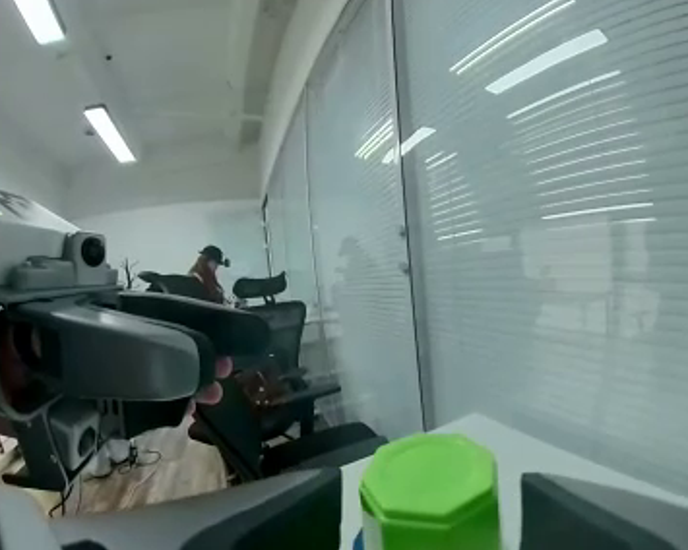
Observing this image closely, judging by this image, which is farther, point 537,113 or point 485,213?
point 485,213

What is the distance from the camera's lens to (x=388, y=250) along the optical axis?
2.920 feet

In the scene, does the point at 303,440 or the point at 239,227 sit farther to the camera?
the point at 239,227

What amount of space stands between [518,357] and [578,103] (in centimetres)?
45.5

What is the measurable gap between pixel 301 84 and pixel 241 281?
1326 millimetres

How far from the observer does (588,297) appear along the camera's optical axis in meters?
0.34

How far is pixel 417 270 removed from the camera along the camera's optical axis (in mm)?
767

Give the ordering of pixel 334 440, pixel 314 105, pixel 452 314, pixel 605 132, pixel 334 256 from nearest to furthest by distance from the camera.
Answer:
pixel 605 132 < pixel 452 314 < pixel 334 440 < pixel 334 256 < pixel 314 105

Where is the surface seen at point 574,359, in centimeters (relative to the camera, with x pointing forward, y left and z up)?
(35.2, -36.2, -12.5)

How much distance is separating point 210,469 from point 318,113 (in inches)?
81.12

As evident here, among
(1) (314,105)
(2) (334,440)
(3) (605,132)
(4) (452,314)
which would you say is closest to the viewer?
(3) (605,132)

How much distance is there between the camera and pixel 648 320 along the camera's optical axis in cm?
24.7

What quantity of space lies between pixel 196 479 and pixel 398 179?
5.849 feet

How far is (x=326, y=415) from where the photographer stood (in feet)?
5.62

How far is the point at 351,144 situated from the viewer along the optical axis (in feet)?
3.71

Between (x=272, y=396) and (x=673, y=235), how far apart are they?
146.7cm

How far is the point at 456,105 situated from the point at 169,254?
438.1 cm

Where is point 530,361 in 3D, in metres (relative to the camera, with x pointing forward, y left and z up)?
(0.437, -0.333, -0.151)

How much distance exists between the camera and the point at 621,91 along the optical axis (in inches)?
10.47

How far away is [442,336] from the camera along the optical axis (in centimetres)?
68.7

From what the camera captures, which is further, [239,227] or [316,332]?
[239,227]

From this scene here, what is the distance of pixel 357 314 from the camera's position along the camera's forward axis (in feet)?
3.85

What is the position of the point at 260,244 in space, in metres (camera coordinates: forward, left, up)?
(4.326, 1.190, 0.437)
